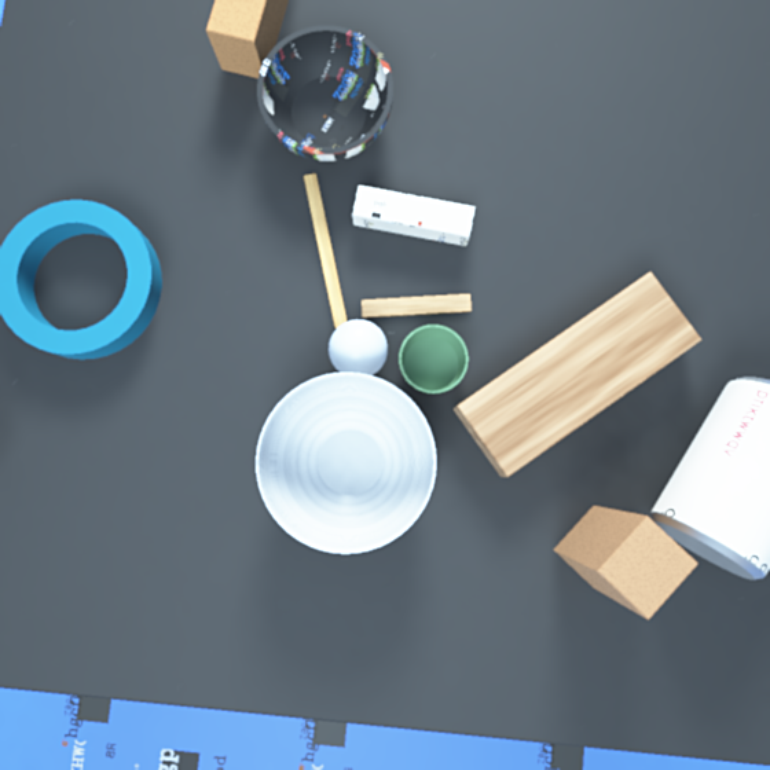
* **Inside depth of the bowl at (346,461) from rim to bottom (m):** 0.055 meters
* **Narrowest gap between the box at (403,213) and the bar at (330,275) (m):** 0.019 meters
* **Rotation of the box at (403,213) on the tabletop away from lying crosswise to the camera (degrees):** 11 degrees
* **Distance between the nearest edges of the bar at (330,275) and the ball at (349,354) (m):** 0.007 meters
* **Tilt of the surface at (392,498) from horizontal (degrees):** 45 degrees
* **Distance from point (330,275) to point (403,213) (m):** 0.067 meters
